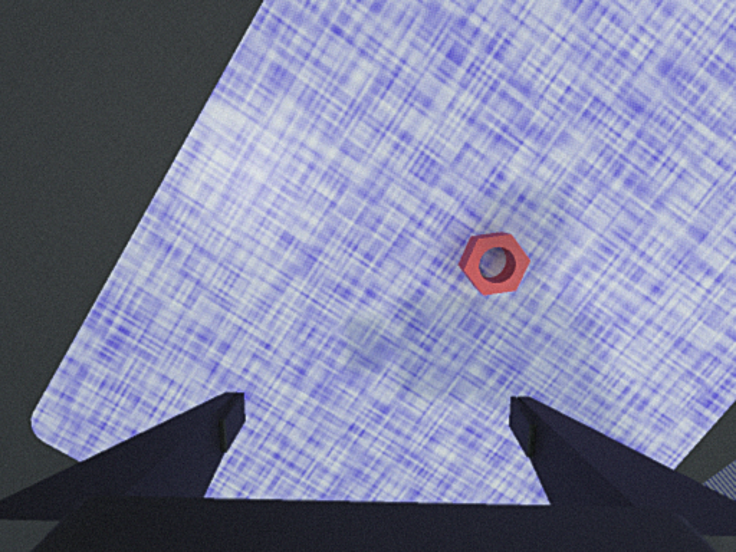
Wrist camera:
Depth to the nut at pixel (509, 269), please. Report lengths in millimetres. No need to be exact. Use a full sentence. By my estimate, the nut at pixel (509, 269) is 240 millimeters from the camera.
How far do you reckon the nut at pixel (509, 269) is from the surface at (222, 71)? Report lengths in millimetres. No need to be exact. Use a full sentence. The 3D distance between the nut at pixel (509, 269) and the surface at (222, 71) comes to 194 millimeters.
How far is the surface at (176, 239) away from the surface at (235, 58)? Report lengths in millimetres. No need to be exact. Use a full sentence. The straight-line distance between the surface at (176, 239) and the surface at (235, 58) is 106 millimeters.
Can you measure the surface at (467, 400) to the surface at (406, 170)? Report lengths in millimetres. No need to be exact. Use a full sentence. The distance of the surface at (467, 400) from the surface at (406, 170) is about 147 millimeters.
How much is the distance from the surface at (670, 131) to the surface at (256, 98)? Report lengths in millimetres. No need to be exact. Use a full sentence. The surface at (670, 131) and the surface at (256, 98) sit about 232 millimeters from each other.
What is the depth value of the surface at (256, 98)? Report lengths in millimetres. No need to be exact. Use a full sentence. From the viewpoint of this photo, the surface at (256, 98) is 231 millimeters away.
